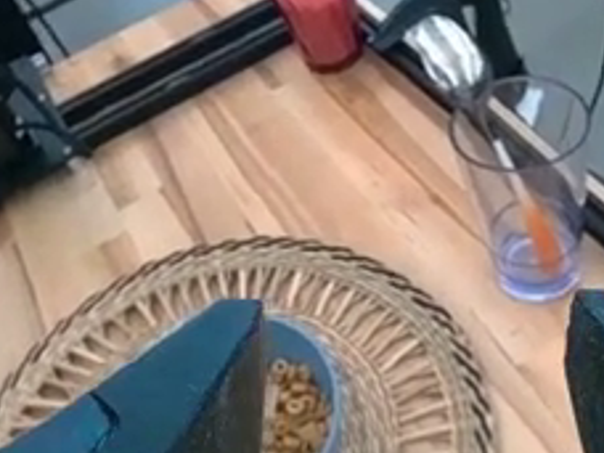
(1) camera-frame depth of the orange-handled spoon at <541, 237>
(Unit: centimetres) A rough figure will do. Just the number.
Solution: 56
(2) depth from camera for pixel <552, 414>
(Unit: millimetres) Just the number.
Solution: 553
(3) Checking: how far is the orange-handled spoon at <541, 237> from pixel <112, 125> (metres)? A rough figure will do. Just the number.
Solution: 0.47
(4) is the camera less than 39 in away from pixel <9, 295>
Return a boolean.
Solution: True
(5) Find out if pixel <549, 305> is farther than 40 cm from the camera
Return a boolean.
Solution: True
